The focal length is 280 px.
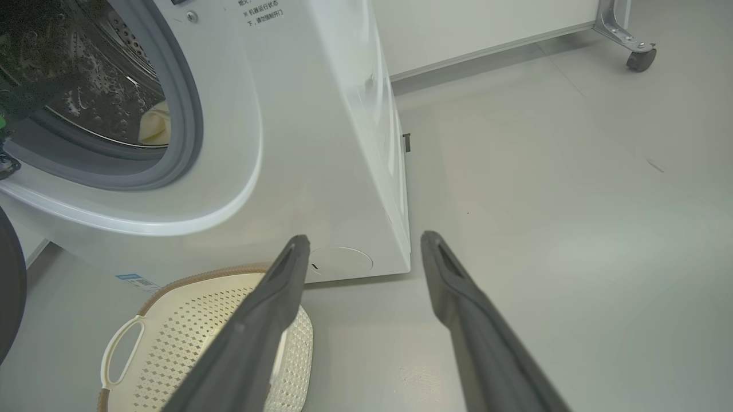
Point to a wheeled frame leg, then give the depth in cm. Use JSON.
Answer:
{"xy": [638, 58], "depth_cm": 64.9}

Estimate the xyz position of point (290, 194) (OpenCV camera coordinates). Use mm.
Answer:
(-91, -10, 342)

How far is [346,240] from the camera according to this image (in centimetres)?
41.0

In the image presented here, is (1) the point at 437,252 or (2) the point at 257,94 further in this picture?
(2) the point at 257,94

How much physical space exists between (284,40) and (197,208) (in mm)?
292

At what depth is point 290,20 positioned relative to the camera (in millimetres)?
204

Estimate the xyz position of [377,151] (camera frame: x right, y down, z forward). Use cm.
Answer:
(1.4, -6.1, 33.5)

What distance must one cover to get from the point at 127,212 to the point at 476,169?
646 mm

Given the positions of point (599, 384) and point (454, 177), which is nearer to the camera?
point (599, 384)

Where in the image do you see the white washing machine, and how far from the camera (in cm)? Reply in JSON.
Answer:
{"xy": [321, 143], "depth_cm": 28.5}

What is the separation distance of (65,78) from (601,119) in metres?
1.043

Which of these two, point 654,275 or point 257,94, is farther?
point 654,275

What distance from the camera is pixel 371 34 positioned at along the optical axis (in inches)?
17.95

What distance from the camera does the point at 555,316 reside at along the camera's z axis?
0.395 m

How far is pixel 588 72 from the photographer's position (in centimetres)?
72.3

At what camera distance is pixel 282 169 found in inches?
12.29

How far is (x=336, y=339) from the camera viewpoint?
1.533 ft

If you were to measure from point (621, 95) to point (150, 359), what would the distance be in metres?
1.101

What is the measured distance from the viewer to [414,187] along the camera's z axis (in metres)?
0.645
